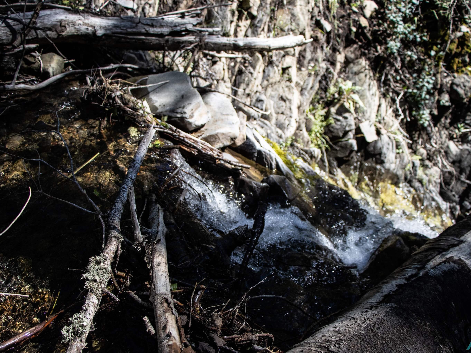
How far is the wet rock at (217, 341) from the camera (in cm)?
136.3
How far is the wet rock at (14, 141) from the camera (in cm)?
270.5
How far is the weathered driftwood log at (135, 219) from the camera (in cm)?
177.3
